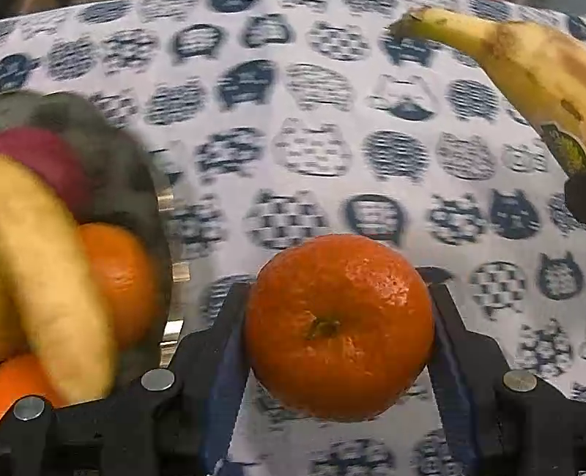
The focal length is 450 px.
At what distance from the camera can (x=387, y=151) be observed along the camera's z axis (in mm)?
263

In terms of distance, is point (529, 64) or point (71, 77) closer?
point (529, 64)

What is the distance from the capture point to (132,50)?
281mm

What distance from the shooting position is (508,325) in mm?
238

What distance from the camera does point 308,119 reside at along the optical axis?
257 millimetres

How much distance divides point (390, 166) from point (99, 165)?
0.168 meters

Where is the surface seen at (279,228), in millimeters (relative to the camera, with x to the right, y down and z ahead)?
(-7, -5, 229)

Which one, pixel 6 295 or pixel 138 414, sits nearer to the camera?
pixel 138 414

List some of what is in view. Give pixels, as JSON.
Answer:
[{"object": "glass fruit bowl", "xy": [118, 153]}]

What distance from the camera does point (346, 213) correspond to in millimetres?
242

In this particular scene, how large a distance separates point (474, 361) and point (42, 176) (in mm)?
206

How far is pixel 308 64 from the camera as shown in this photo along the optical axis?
0.272 metres

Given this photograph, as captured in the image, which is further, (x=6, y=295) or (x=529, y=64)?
(x=6, y=295)

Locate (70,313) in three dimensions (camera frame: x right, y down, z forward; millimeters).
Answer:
(-80, 29, 146)

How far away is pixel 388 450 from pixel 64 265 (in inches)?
6.53

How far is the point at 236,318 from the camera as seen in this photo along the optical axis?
102 mm

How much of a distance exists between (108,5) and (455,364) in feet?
1.086

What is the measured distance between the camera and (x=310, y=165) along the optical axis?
247 mm
